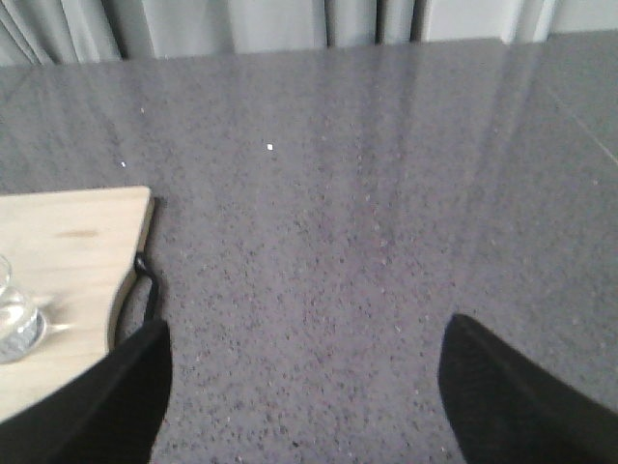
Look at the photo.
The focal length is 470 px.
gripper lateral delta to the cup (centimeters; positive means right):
-18.5
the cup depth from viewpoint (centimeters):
30.7
